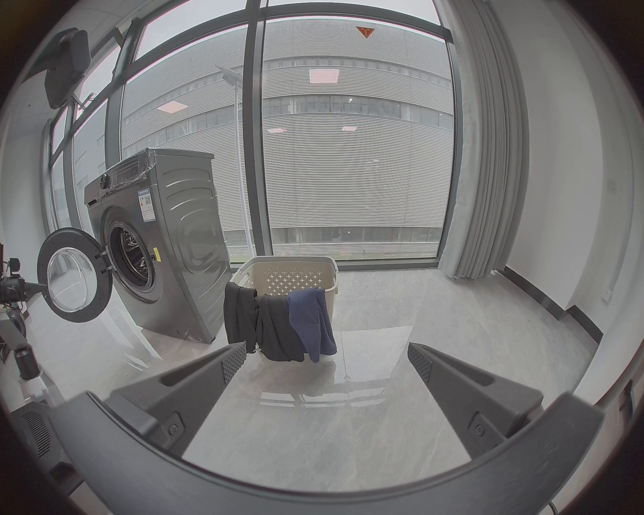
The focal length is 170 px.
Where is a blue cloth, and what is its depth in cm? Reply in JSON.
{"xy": [309, 321], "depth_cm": 50.5}
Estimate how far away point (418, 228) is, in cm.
131.2
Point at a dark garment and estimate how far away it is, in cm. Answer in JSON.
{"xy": [240, 306], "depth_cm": 52.2}
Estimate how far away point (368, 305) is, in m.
0.972
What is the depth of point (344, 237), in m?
1.328
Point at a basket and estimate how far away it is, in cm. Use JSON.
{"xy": [269, 274], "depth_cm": 78.2}
